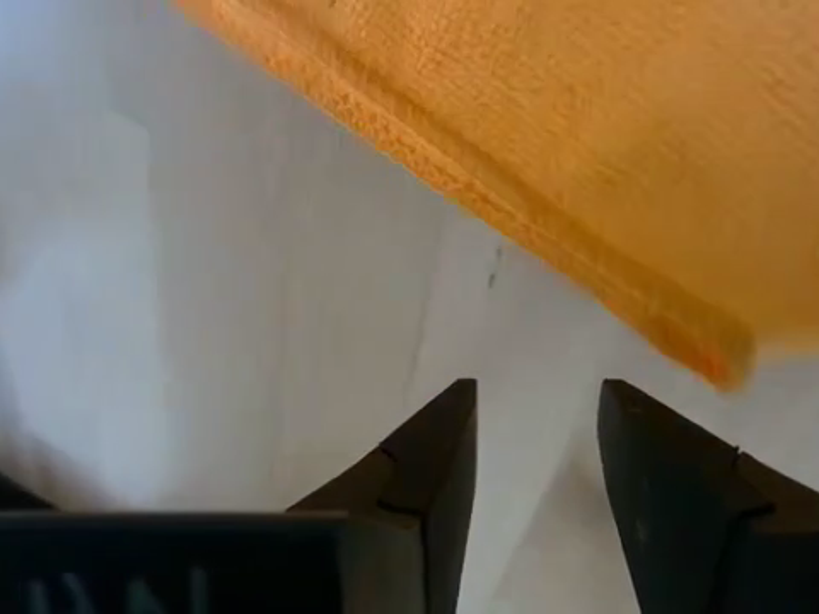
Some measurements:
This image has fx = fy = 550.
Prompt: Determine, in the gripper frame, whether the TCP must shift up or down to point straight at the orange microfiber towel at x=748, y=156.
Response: up

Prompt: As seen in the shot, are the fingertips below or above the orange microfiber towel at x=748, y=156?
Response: below

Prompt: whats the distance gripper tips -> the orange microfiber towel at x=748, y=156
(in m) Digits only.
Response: 0.061

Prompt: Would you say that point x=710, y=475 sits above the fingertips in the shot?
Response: no

